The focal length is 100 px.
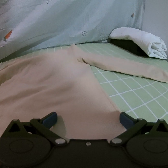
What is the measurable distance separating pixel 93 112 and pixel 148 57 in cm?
44.9

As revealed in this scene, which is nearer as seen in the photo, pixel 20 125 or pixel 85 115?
pixel 20 125

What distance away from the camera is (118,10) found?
46.5 centimetres

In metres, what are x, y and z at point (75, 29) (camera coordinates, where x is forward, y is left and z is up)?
(0.481, 0.052, 0.304)

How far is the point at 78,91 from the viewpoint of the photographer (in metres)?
0.200

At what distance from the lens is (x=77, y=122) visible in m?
0.143

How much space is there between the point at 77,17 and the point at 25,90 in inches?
17.98

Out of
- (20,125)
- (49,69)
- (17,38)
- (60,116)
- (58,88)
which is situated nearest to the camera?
(20,125)

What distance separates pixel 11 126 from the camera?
6.2 cm

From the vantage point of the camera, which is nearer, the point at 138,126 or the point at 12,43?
the point at 138,126

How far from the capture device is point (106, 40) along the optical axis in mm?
591

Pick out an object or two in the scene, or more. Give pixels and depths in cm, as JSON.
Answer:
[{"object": "white pillow", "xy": [139, 42], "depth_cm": 35.7}, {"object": "green checked bed sheet", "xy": [145, 93], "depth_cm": 19.6}]

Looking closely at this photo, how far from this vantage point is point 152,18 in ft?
1.389

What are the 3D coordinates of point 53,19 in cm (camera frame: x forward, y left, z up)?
(40.0, 16.2, 33.5)

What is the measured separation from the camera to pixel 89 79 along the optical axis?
0.779 feet

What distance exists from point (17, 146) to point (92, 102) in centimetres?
14.9

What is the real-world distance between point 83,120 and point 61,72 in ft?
0.520

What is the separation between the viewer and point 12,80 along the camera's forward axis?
9.65 inches
